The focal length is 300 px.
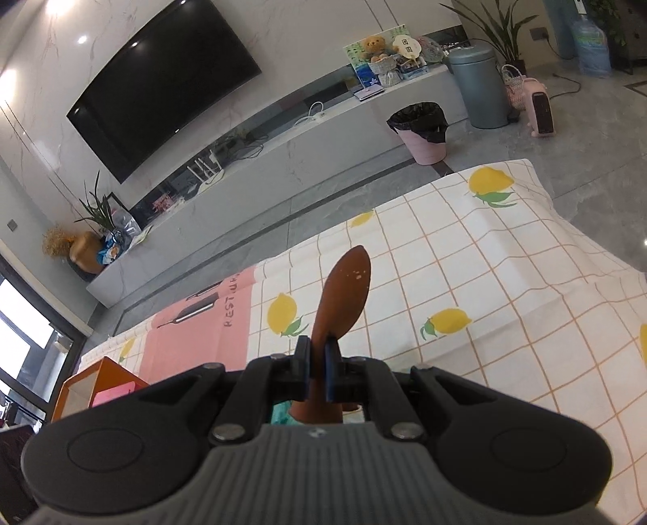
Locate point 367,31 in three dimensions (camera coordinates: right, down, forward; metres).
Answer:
(0.261, -1.287, 1.224)

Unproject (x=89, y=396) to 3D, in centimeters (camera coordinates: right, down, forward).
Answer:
(-43.9, 23.9, 41.9)

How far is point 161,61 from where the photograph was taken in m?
1.18

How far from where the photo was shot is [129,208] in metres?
1.89

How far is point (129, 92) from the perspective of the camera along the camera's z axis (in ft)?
4.14

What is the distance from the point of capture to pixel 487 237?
0.30 m

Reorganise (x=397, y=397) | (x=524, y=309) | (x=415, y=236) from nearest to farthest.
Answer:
(x=397, y=397), (x=524, y=309), (x=415, y=236)

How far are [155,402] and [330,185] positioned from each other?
4.956 ft

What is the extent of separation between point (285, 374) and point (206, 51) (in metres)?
1.70

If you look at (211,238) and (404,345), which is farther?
(211,238)

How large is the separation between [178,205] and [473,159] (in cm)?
166.7

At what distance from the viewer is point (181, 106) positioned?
54.52 inches

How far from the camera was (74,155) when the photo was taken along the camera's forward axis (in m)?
1.53

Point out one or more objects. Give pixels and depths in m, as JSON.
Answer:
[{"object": "orange open box", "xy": [97, 384], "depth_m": 0.312}]

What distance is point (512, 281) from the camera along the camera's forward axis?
0.815 ft

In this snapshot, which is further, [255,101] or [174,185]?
[174,185]

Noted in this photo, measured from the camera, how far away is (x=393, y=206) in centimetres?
42.6

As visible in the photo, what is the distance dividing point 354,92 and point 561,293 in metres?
1.62
